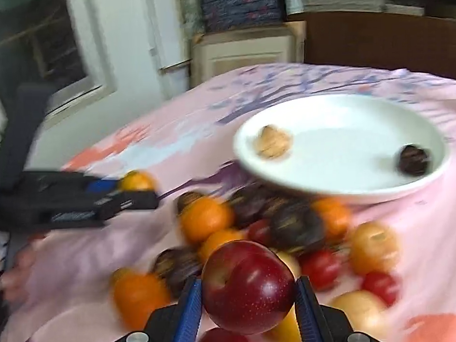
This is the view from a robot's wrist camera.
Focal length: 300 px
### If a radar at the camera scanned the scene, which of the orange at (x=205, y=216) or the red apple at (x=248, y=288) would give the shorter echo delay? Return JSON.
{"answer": "the red apple"}

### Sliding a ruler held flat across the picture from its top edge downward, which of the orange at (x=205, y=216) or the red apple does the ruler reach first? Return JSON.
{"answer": "the orange"}

